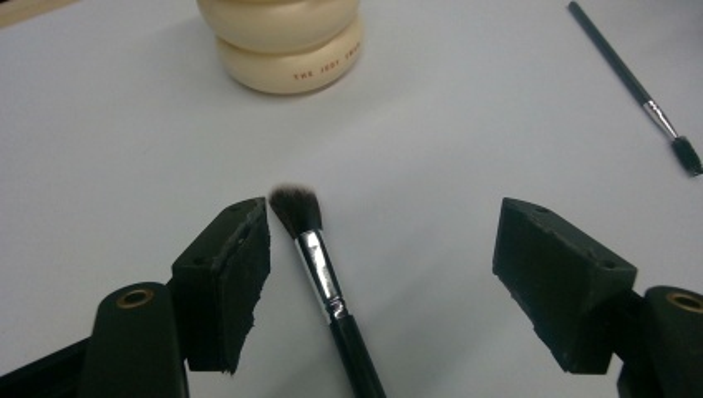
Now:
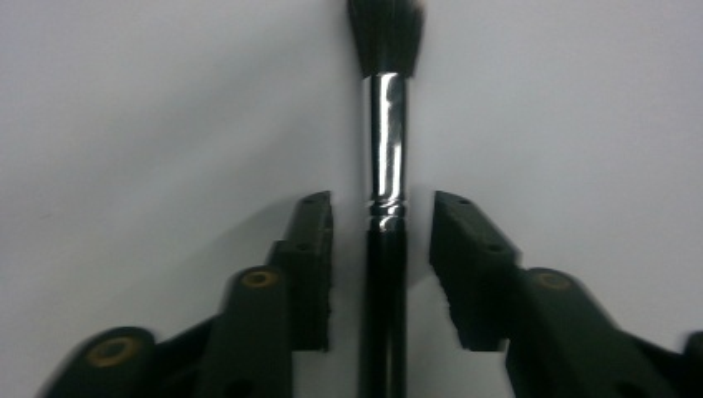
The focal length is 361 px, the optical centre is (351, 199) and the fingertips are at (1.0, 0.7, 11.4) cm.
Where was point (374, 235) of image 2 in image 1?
[334, 324]
